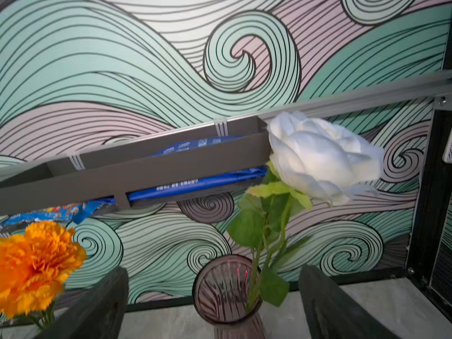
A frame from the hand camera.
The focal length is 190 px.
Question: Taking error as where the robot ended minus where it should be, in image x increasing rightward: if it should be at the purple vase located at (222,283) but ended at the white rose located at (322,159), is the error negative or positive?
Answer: positive

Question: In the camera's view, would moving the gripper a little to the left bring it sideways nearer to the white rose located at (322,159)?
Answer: no

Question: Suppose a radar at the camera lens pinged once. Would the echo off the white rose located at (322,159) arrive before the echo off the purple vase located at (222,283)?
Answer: yes

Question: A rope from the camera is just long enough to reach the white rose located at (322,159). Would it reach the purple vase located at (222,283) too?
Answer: no

